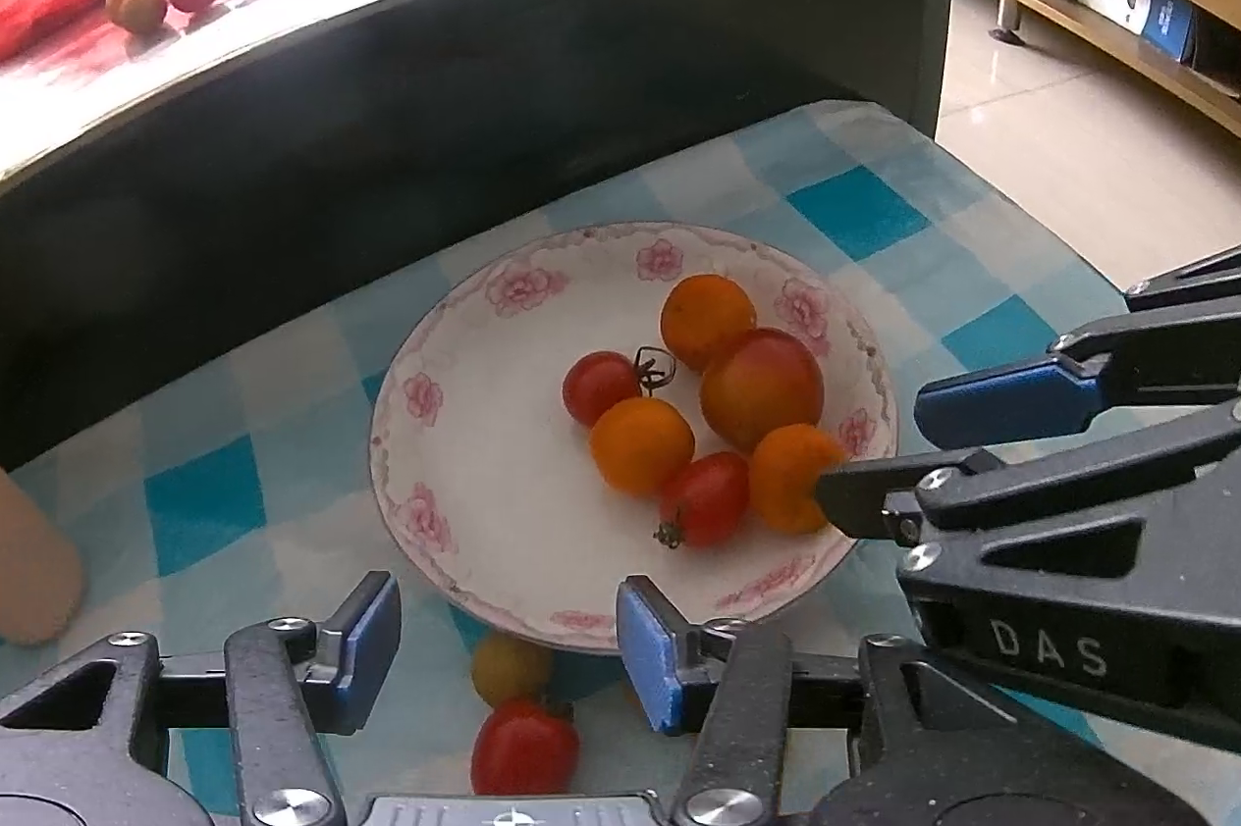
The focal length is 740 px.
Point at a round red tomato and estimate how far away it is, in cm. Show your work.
Pixel: (708, 496)
Edges: (660, 499), (749, 499)
Size in the image = 749 - 660 = 89 px
True size ≈ 2.8 cm
Distance from the camera = focal length * true size / size in the image = 740 * 2.8 / 89 = 23.3 cm
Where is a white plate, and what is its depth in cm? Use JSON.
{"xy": [495, 501], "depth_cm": 25.8}
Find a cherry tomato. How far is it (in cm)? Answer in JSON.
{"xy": [527, 745], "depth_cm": 18.8}
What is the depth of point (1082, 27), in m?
0.770
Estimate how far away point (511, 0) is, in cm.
26.5
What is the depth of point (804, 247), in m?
0.315
